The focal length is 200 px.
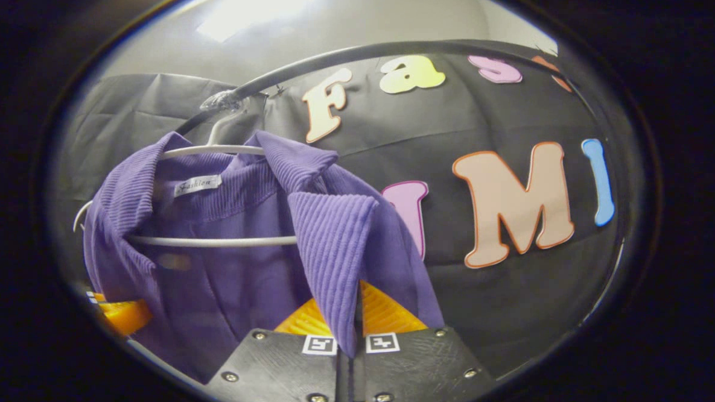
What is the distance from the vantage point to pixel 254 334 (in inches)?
2.27

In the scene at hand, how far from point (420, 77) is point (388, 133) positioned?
10.78 inches

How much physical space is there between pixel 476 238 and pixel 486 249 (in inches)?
1.56

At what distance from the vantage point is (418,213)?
45.0 centimetres

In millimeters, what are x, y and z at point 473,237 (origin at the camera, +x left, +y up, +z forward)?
(-270, -93, 381)

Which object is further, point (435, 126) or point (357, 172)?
point (357, 172)

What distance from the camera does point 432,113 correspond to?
456 millimetres

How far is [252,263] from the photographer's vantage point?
6.00 inches

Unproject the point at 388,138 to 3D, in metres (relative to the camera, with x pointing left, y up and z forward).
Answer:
(-0.087, 0.194, 0.505)

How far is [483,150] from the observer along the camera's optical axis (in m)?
0.38

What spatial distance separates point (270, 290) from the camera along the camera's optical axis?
0.15 meters

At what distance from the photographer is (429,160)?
443mm

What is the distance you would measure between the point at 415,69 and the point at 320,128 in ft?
1.39

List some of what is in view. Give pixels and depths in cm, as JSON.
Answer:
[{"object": "small label", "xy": [198, 185], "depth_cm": 13.3}]

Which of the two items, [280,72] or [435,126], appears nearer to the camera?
[280,72]

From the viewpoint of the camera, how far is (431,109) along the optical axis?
45.8 cm

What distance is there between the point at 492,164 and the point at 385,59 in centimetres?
61.4

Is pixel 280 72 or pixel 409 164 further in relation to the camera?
pixel 409 164
